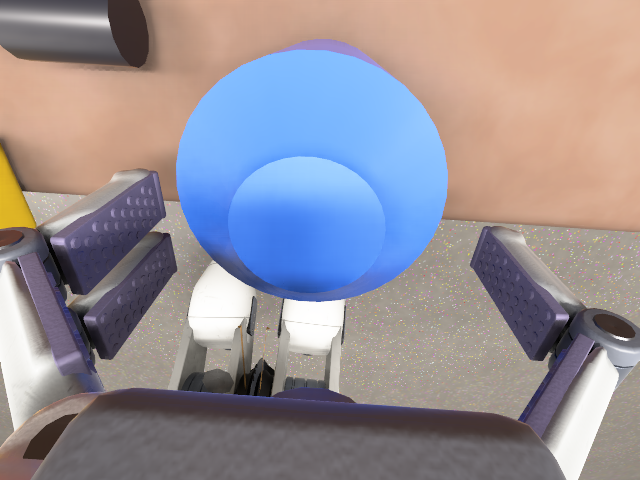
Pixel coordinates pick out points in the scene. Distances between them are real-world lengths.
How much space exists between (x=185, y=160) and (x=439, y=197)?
64mm

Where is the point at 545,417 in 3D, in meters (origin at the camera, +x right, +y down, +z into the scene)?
(0.042, 0.033, 0.063)

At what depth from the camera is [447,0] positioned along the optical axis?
0.140 metres

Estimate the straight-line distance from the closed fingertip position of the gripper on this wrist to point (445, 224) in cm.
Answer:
105.1

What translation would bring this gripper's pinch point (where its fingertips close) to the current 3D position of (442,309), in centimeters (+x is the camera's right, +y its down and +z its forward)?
(46.9, 26.9, 116.3)

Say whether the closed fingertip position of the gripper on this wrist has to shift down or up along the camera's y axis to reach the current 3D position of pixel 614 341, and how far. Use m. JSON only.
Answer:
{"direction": "down", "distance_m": 0.026}

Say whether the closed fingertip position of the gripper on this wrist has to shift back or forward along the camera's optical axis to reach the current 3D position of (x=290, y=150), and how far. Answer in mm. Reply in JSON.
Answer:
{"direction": "back", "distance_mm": 64}

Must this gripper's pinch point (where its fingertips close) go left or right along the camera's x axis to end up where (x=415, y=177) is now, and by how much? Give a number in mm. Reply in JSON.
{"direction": "right", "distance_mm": 21}

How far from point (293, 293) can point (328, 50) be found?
64 millimetres

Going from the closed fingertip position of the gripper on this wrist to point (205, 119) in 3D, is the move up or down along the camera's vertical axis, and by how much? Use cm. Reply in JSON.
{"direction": "up", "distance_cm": 2.5}

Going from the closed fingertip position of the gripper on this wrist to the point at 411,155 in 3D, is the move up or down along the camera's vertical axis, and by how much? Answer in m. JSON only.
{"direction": "up", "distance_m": 0.017}

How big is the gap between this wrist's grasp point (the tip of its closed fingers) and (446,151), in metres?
0.087

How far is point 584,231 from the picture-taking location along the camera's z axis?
1095mm

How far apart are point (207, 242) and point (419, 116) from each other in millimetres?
63

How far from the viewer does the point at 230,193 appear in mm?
77

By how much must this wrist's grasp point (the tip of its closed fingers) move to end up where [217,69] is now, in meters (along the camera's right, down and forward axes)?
(-0.049, -0.077, 0.024)

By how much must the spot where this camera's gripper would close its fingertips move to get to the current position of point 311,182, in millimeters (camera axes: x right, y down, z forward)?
(-3, -10, -64)

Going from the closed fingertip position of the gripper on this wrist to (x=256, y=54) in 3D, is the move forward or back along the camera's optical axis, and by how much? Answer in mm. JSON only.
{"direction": "forward", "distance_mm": 20}

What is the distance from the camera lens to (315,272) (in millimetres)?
81

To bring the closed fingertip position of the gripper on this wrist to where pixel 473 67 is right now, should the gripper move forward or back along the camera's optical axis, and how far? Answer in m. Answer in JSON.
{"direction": "forward", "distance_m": 0.020}
